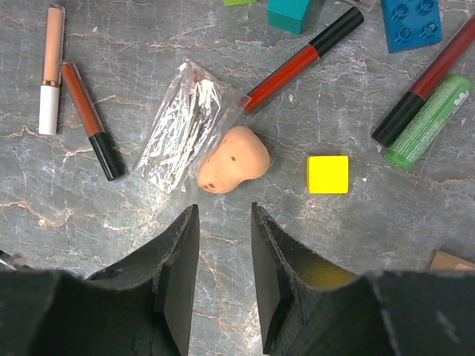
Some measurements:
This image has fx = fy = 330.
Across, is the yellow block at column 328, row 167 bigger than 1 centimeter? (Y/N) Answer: Y
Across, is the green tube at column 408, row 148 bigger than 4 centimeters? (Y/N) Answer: N
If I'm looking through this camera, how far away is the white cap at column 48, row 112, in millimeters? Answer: 265
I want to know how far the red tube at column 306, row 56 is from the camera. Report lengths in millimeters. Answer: 227
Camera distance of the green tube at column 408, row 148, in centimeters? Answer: 21.4
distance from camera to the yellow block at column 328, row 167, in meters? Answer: 0.216
